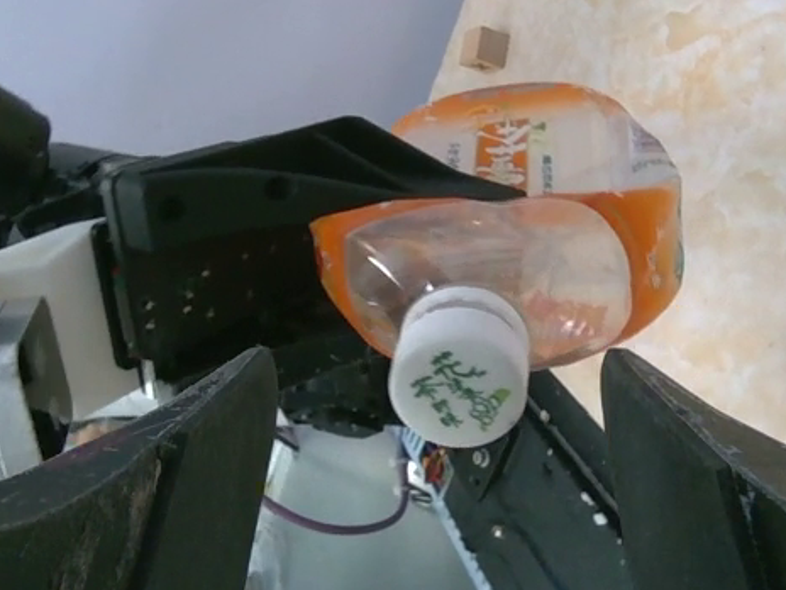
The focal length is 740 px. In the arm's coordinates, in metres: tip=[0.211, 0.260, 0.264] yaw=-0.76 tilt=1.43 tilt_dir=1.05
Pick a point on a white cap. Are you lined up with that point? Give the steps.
White cap: at (461, 351)
Going straight down, the gripper lands at: (474, 363)
Error right in the image ~ -0.001 m
Error up in the image ~ 0.002 m
Image right, in the arm's axes = (cos(yaw), sin(yaw)) = (cos(-0.76), sin(-0.76)) = (0.725, -0.689)
Image up, in the arm's axes = (-sin(yaw), cos(yaw)) = (0.689, 0.725)
Move = error right * image right + error up * image up = -0.001 * (0.725, -0.689) + 0.002 * (0.689, 0.725) = (0.001, 0.002) m
New position = tip + move = (0.211, 0.260) + (0.001, 0.002) = (0.212, 0.262) m
Length of the move = sqrt(0.001**2 + 0.002**2) = 0.002 m
Lined up (within 0.02 m)? 0.002 < 0.02, so yes
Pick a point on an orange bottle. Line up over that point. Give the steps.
Orange bottle: at (487, 292)
Going straight down, the gripper lands at: (474, 363)
Error right in the image ~ -0.008 m
Error up in the image ~ 0.020 m
Image right, in the arm's axes = (cos(yaw), sin(yaw)) = (cos(-0.76), sin(-0.76)) = (0.725, -0.689)
Image up, in the arm's axes = (-sin(yaw), cos(yaw)) = (0.689, 0.725)
Move = error right * image right + error up * image up = -0.008 * (0.725, -0.689) + 0.020 * (0.689, 0.725) = (0.008, 0.020) m
New position = tip + move = (0.211, 0.260) + (0.008, 0.020) = (0.219, 0.280) m
Length of the move = sqrt(0.008**2 + 0.020**2) = 0.022 m
Already lined up (within 0.02 m)? 0.022 >= 0.02, so no
